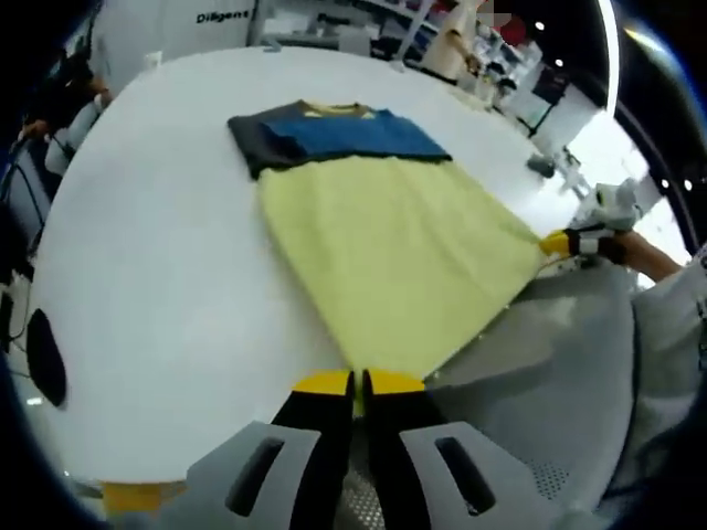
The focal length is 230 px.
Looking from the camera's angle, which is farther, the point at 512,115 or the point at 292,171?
the point at 512,115

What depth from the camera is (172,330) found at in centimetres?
13.6

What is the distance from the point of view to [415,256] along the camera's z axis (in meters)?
0.230

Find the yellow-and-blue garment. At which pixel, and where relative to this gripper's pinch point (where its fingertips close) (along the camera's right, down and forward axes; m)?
(387, 260), offset (0.029, -0.055, 0.092)

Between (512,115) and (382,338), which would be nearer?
(382,338)

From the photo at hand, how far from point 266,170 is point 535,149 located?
6.017 feet

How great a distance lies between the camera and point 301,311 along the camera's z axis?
0.180 metres

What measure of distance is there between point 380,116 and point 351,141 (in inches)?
5.91

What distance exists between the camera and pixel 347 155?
0.294 m

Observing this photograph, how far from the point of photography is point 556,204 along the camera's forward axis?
2.080 feet

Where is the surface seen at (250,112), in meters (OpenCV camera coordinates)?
(-0.178, -0.252, 0.297)

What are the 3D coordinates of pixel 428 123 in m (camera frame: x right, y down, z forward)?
(0.172, -0.353, 0.490)

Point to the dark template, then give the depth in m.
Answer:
(252,130), 0.261 m

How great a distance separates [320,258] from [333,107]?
33.3cm

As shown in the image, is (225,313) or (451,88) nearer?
(225,313)

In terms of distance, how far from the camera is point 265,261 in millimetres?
191

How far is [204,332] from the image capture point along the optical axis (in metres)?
0.146

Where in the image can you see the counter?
(155,276)

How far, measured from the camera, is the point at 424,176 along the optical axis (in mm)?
332

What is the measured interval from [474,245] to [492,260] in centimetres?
3.1
